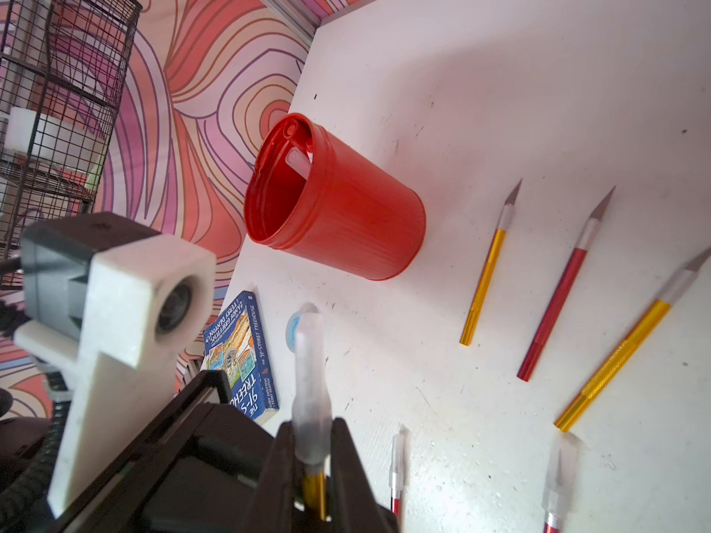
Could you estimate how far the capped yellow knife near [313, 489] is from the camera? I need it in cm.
8.8 cm
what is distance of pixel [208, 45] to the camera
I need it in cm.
50.6 cm
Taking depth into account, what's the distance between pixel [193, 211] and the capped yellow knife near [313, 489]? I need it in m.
0.595 m
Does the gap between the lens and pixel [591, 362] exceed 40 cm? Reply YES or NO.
NO
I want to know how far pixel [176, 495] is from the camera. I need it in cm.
9.1 cm
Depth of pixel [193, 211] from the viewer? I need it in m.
0.564 m
